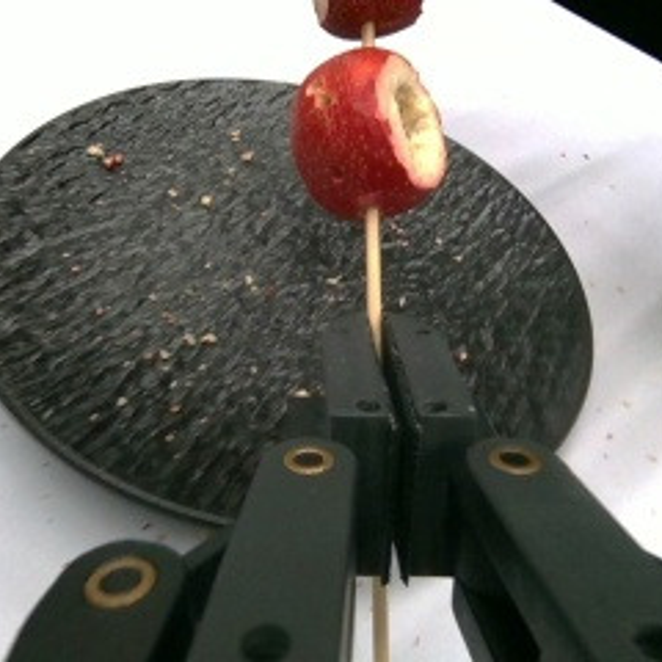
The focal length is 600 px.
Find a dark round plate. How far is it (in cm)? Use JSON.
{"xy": [158, 274], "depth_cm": 19.8}
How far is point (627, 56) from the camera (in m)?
0.438
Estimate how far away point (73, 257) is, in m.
0.191
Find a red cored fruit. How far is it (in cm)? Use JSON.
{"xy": [365, 125], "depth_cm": 9.7}
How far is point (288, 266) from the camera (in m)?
0.215
